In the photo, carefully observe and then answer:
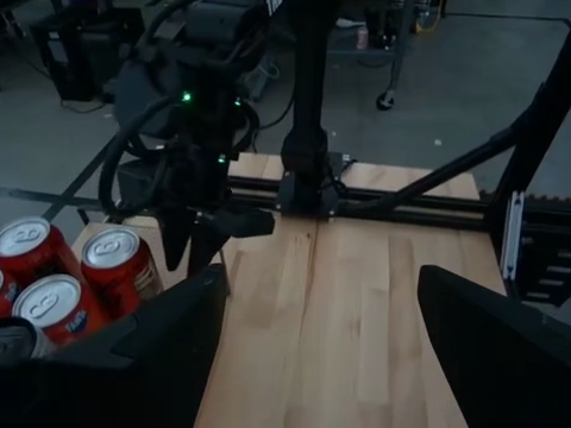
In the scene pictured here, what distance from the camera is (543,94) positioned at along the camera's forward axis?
54.8cm

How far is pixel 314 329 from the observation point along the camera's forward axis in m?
0.597

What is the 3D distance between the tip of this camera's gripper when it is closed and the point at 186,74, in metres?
0.266

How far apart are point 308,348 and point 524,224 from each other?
0.480m

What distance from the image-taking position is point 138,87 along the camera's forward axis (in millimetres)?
320

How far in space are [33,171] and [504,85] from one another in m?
3.400

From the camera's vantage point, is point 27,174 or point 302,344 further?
point 27,174

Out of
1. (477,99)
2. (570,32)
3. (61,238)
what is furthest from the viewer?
(477,99)

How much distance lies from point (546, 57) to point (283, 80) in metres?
2.389

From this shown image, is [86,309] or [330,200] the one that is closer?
[86,309]

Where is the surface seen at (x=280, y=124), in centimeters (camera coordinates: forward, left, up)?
(265.5, 3.6, 61.7)

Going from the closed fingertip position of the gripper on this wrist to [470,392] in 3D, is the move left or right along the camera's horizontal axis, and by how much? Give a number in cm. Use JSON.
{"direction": "right", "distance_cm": 2.9}

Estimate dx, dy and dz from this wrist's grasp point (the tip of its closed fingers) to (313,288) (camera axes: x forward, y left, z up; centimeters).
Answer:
(54.6, -3.6, -10.7)

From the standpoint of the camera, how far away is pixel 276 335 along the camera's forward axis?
0.592 m

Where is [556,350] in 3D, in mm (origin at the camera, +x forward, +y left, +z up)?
(61, -44, -22)

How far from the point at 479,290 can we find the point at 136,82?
314 millimetres

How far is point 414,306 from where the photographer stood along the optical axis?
0.625 meters

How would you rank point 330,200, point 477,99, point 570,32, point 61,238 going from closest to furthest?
point 61,238, point 570,32, point 330,200, point 477,99

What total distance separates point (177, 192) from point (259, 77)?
290.5cm

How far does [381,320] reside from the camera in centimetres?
60.8

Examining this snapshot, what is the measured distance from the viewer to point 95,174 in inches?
89.75

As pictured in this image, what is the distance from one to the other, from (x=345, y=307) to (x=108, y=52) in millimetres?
2784

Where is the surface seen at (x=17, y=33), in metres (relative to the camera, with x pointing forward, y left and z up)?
(3.655, 2.539, 1.707)

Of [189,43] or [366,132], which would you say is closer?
[189,43]

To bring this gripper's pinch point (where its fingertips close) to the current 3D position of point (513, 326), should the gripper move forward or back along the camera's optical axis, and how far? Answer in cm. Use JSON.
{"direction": "back", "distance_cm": 4.0}

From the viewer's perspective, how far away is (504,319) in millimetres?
72

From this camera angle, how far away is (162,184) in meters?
0.348
